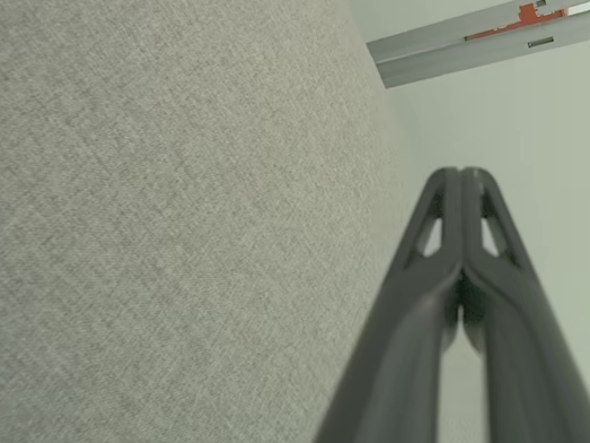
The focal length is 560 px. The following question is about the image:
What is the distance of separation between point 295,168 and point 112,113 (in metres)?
0.108

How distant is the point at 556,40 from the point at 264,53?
540 mm

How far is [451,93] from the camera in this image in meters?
0.768

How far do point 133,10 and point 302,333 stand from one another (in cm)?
16.1

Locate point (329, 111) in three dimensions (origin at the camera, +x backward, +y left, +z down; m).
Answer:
(-0.343, -0.021, -0.069)

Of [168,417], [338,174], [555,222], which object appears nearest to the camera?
[168,417]

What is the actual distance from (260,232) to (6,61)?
12.0 cm

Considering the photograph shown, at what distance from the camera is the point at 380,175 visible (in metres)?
0.397

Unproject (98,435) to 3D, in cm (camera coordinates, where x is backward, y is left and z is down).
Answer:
(-19.5, 5.8, 6.4)

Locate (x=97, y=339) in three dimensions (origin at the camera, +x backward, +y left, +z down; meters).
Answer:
(-0.197, 0.060, 0.036)

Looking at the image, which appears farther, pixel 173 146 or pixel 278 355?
pixel 278 355

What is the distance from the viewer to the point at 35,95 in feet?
0.622

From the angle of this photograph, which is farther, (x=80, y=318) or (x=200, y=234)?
(x=200, y=234)

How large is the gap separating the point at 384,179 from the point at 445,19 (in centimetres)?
41.2

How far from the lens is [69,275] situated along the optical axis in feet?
0.631

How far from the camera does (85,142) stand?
0.201 metres

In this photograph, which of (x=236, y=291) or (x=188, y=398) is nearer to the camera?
(x=188, y=398)

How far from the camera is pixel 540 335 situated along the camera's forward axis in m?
0.065

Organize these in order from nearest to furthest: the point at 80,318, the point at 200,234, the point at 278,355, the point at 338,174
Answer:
1. the point at 80,318
2. the point at 200,234
3. the point at 278,355
4. the point at 338,174

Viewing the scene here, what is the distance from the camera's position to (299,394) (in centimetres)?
27.2

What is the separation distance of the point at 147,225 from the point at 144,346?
0.041 m

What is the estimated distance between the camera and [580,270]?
2.924 ft

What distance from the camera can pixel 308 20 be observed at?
344 millimetres
